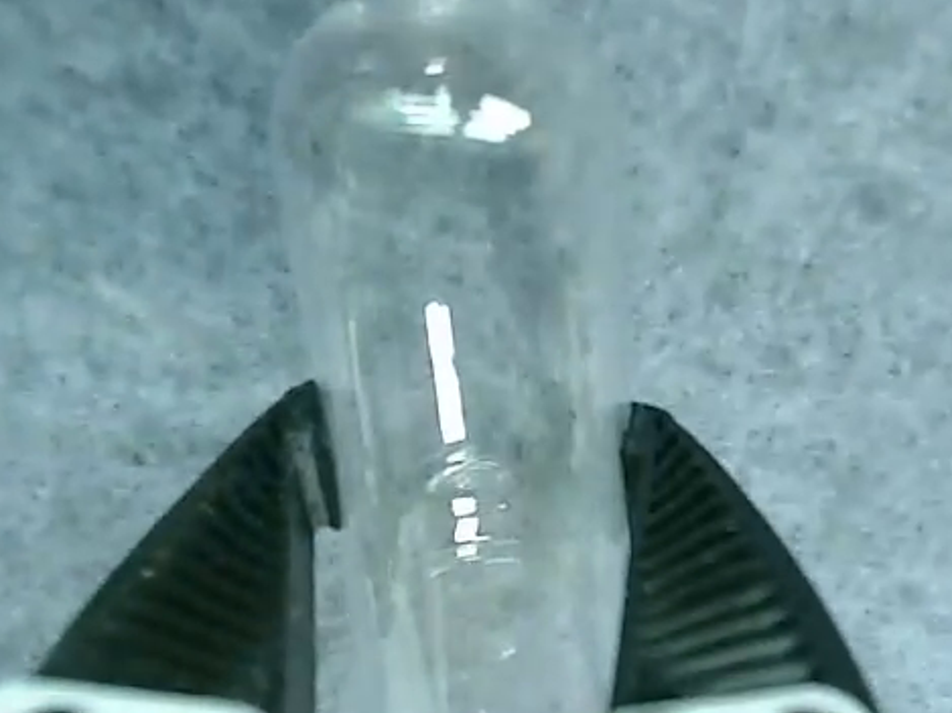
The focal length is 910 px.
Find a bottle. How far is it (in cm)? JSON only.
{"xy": [449, 128], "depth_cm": 11.6}
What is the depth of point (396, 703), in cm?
15.2
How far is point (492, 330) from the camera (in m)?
0.126
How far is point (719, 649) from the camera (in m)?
0.083
